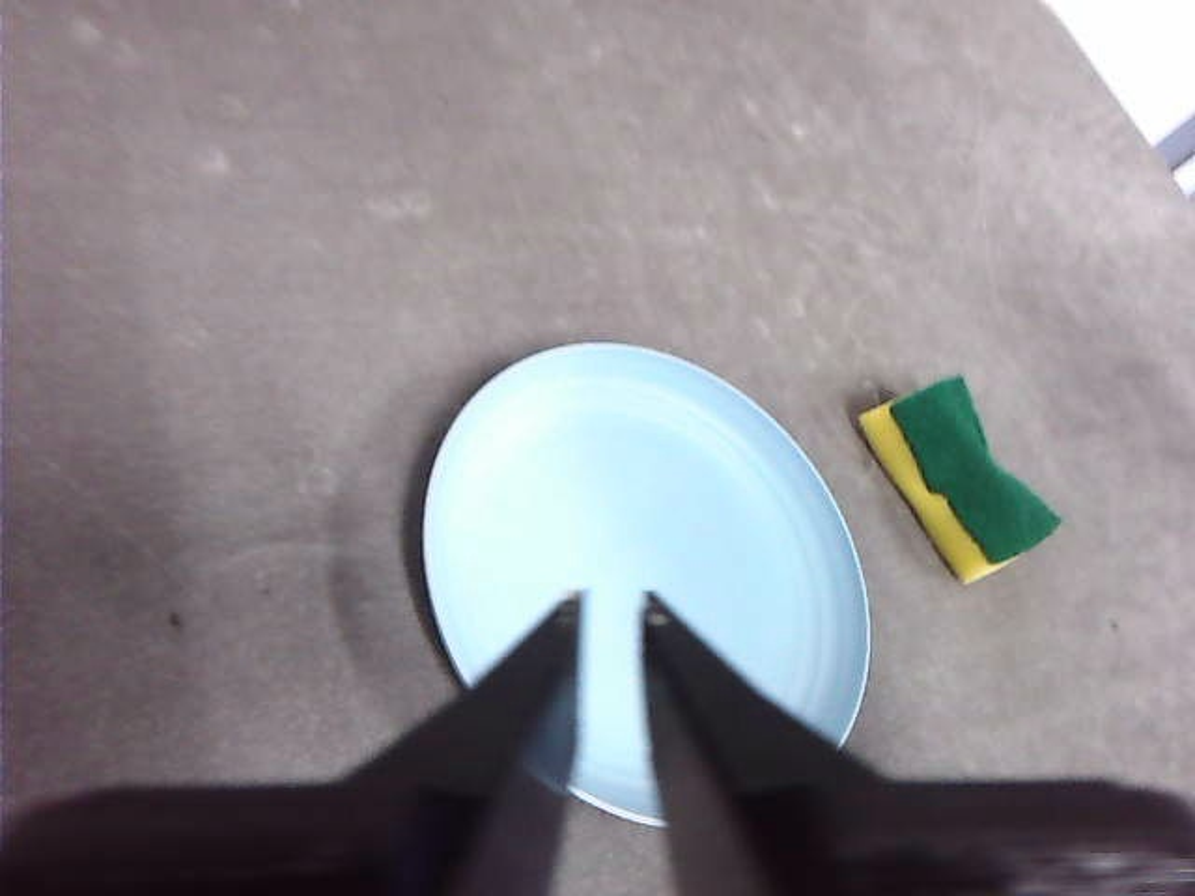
the sponge seen at 981,514 width ... 4.6 cm
max dimension of the sponge seen at 981,514 ... 9.8 cm
the sponge seen at 981,514 ↔ the light-blue plate seen at 604,471 distance ... 20.0 cm
estimated depth of the light-blue plate seen at 604,471 ... 37.5 cm
the sponge seen at 981,514 distance to camera ... 43.2 cm
